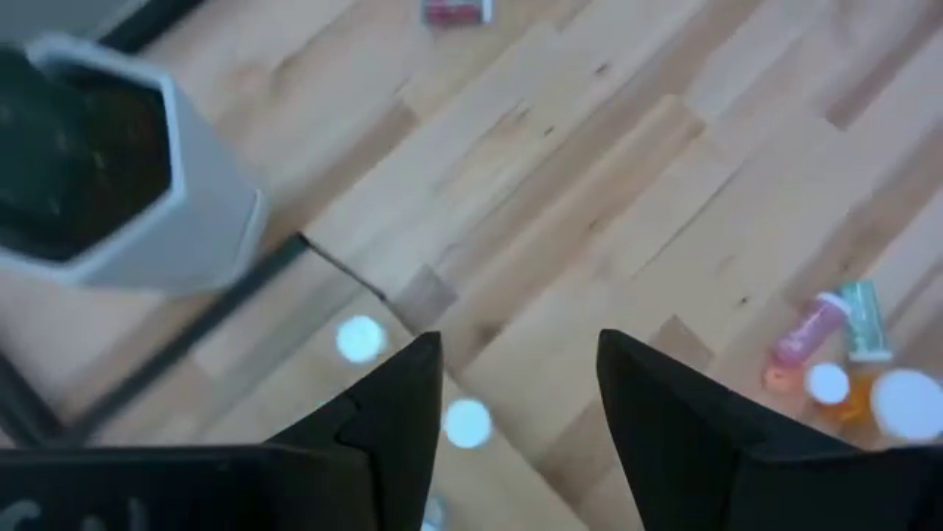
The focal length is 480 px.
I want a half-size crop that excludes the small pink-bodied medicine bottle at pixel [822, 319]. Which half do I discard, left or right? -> Right
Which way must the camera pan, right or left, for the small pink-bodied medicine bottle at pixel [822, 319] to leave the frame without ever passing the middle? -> Left
